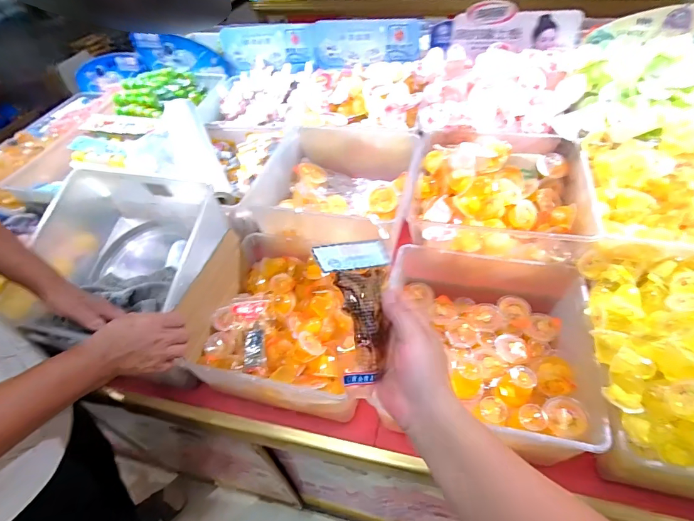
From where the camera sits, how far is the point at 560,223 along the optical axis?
739 millimetres

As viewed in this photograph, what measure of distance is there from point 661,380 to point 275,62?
3.605 ft

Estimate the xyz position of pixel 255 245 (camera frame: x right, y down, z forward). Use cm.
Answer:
(-18.0, -3.0, 78.7)

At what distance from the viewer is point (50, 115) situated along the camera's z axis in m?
1.233

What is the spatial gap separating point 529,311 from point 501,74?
1.813ft

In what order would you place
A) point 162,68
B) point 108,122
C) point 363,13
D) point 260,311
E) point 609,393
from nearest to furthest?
point 609,393 → point 260,311 → point 108,122 → point 162,68 → point 363,13

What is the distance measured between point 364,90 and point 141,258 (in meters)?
0.648

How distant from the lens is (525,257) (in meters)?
0.706

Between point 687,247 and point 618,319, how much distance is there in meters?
0.159

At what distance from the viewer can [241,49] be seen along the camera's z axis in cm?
112.8

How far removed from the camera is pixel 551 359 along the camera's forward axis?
0.603 m

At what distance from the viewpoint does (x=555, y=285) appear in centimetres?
66.9

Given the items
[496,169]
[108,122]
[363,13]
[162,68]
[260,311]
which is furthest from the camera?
[363,13]

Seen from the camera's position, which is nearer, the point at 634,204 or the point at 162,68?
the point at 634,204

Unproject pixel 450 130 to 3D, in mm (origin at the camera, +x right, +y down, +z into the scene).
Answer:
(218, -275, 845)

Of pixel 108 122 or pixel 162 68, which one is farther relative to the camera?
pixel 162 68

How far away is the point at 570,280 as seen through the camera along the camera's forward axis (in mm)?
652

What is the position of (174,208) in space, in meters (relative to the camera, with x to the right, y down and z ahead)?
(-0.332, -0.101, 0.770)

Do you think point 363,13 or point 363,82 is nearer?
point 363,82

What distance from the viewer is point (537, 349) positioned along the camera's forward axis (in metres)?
0.667

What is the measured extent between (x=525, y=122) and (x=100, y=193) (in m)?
0.881

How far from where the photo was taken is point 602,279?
626 millimetres

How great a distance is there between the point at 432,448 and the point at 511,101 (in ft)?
2.607
